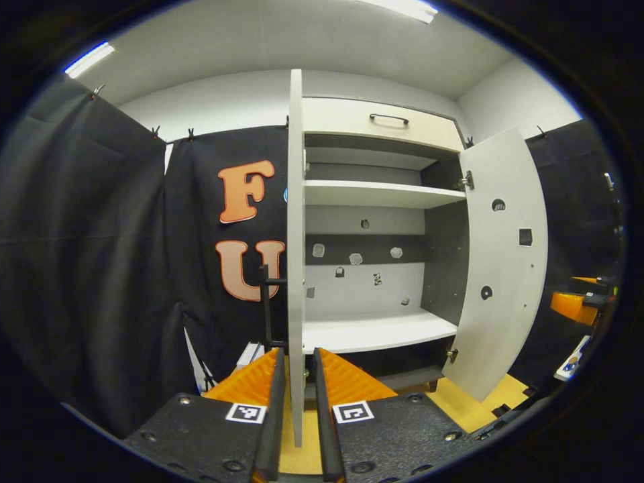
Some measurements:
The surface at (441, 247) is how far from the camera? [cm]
68.8 cm
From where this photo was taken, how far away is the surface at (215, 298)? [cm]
94.7 cm
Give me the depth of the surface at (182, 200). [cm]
89.2 cm
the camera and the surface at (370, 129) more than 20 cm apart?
Yes
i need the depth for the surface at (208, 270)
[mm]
934 mm
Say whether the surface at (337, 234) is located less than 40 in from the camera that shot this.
Yes
